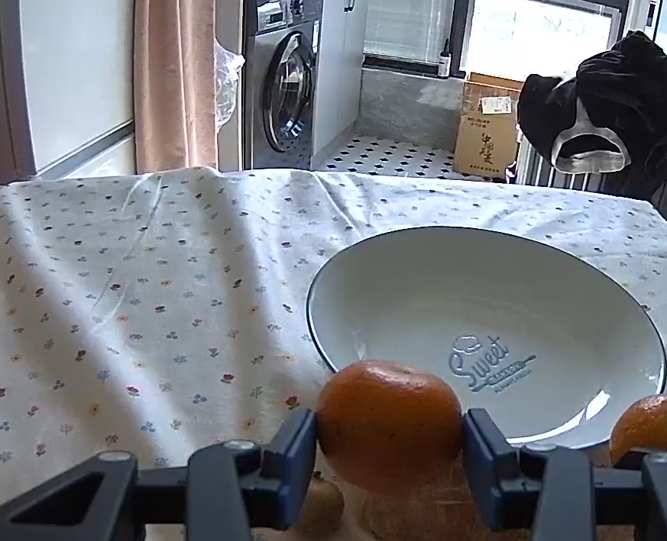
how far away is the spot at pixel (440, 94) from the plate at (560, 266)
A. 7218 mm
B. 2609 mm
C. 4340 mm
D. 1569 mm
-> B
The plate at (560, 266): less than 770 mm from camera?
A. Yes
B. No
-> A
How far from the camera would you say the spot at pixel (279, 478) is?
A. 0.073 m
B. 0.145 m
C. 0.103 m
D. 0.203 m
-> C
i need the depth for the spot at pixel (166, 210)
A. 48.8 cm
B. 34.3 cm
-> A
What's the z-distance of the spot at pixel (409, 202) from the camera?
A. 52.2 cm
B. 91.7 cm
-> A
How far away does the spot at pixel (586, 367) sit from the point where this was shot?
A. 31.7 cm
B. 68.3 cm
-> A
